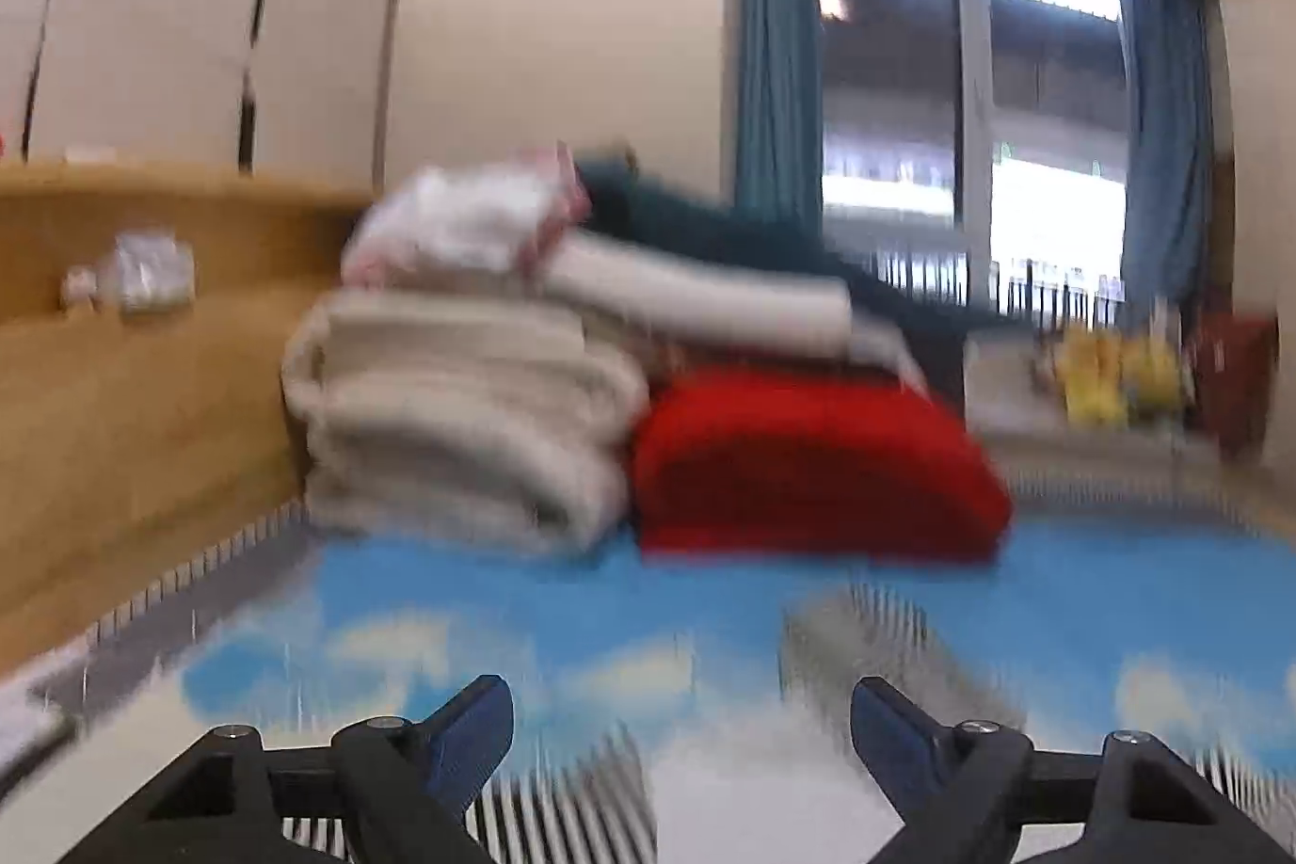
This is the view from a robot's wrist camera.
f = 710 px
Prompt: Grasp planning: width of the red blanket? Answer in a sentence.
Response: For the red blanket, the width is 0.262 meters.

Prompt: How far away from the viewer does the red blanket sit? Answer in a sentence.
Response: Relative to the camera, the red blanket sits at a depth of 0.997 meters.

